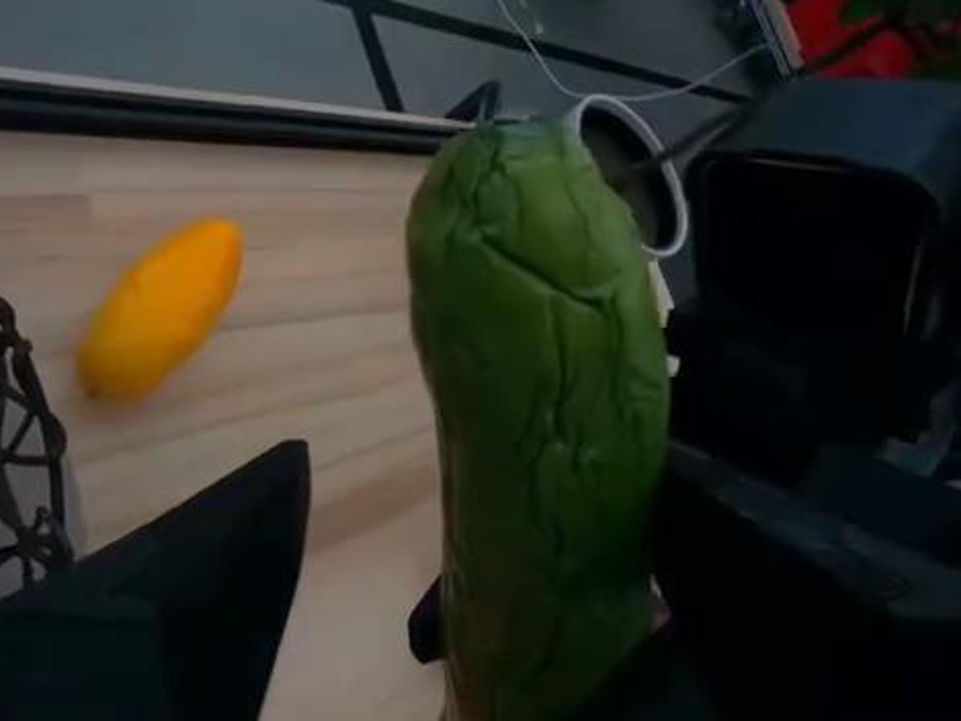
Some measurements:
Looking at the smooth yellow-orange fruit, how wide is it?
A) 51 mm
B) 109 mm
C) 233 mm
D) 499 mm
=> A
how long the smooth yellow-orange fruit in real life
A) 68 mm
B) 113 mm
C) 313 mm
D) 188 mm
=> B
